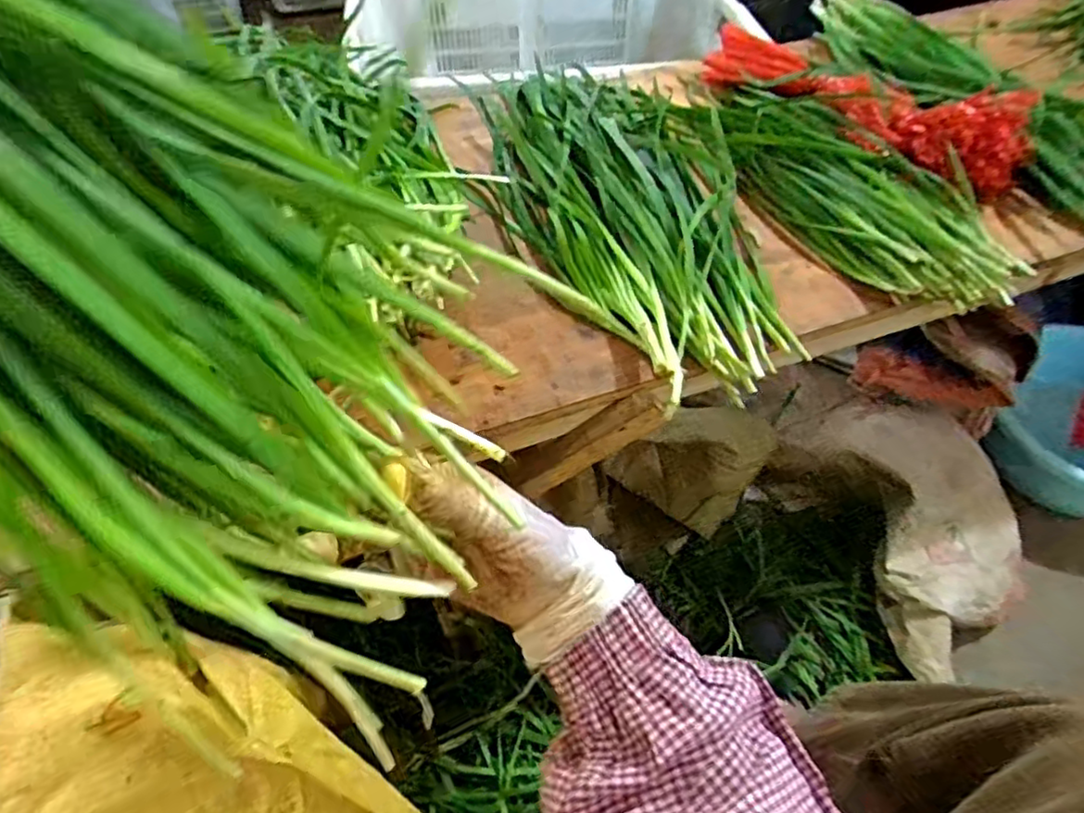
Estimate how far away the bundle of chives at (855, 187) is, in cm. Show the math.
Opposite edges: (717, 107), (1014, 293)
Real span ~ 32.4 cm
Span in the image = sqrt((1014 - 717)**2 + (293 - 107)**2) = 350 px
Focal length ~ 670 px
Distance from the camera = focal length * real span / span in the image = 670 * 32.4 / 350 = 62.0 cm
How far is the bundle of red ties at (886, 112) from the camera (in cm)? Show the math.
Opposite edges: (702, 78), (1032, 150)
Real span ~ 33.6 cm
Span in the image = sqrt((1032 - 702)**2 + (150 - 78)**2) = 338 px
Distance from the camera = focal length * real span / span in the image = 670 * 33.6 / 338 = 66.6 cm
